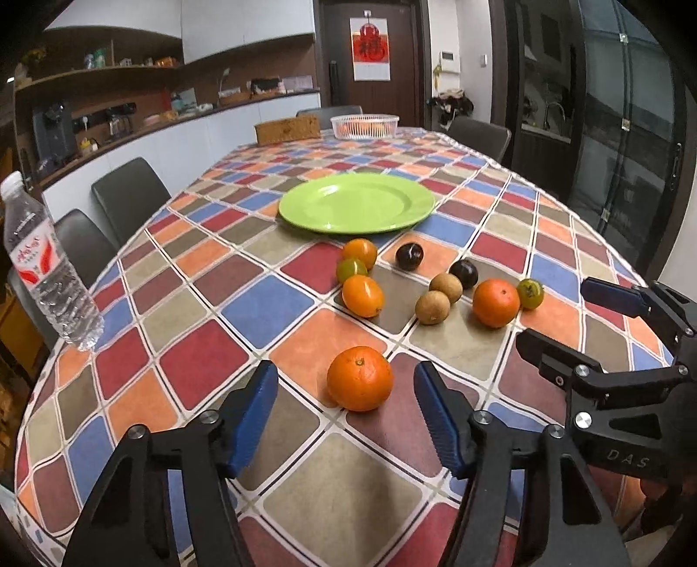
The counter located at (331, 493) has a depth from the camera of 0.121 m.
Relative to the camera, the spot at (310, 114) sits at a depth of 1.169 m.
In camera coordinates, the green plate located at (356, 202) has a depth of 0.383 m.
The direct distance between the green plate located at (356, 202) and the counter located at (331, 493) works out to 0.364 m.
Measured in 3D, the distance from the spot at (177, 168) to the spot at (310, 114) is 0.831 m.
Comparing how far the spot at (478, 317) and the spot at (177, 168) are from the camera, the nearer is the spot at (478, 317).
Of the spot at (322, 99) and the spot at (256, 452), the camera is closer to the spot at (256, 452).
From the lens, the spot at (221, 143) is about 1.686 m away.
